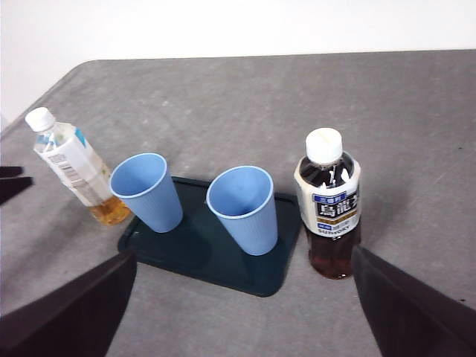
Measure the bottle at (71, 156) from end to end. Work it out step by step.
Actual size ≈ 21.2 cm
Edge pixels: (31, 110), (125, 218)
Apparent size = √((125 − 31)² + (218 − 110)²) = 143 px
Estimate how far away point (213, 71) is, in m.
0.815
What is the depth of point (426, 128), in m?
0.547
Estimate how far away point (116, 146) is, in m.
0.700
